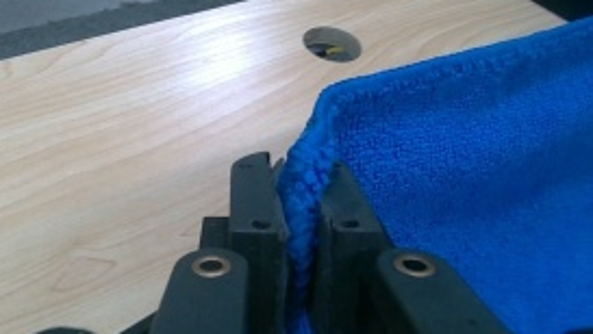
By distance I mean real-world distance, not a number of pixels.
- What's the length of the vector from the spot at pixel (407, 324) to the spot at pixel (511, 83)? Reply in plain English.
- roughly 15.0 cm
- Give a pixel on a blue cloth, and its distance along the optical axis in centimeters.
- (535, 174), 20.2 cm
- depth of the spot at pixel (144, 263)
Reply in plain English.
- Depth: 23.3 cm.
